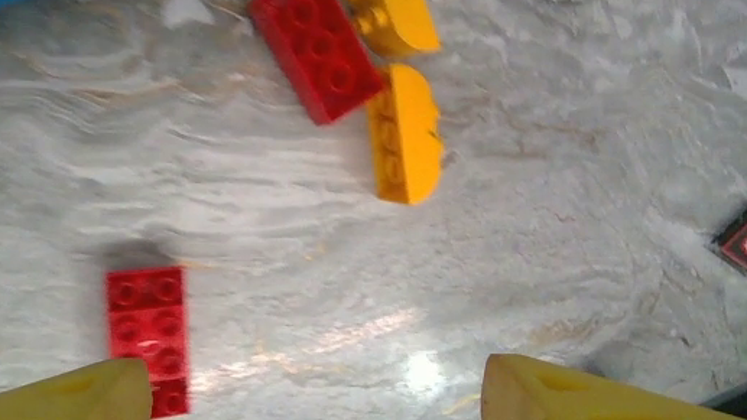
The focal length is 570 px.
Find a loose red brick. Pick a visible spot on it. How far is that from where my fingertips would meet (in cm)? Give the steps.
Where the fingertips would meet: at (314, 388), depth ≈ 9.3 cm
Loose red brick: at (148, 337), depth ≈ 23.2 cm
Forward = object depth - fingertip depth = 23.2 - 9.3 = 13.9 cm
Right of the fingertips ≈ -6.6 cm
Down from the fingertips ≈ 3.1 cm
Total distance = sqrt(forward^2 + right^2 + down^2) = sqrt(13.9^2 + (-6.6)^2 + 3.1^2) = 15.7 cm
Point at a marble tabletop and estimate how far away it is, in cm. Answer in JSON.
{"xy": [559, 117], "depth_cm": 32.2}
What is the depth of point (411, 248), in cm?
29.3
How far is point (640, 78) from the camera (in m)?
0.341
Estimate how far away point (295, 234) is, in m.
0.272
